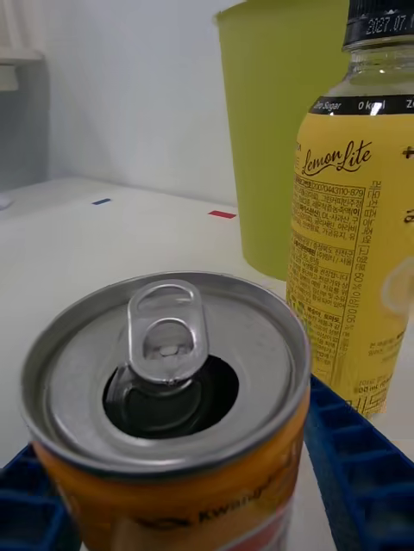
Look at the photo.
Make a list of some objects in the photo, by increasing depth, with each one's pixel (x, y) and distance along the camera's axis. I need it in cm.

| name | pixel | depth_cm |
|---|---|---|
| yellow plastic bottle | [351, 275] | 14.6 |
| green plastic cup | [278, 56] | 24.3 |
| red tape strip | [215, 213] | 53.9 |

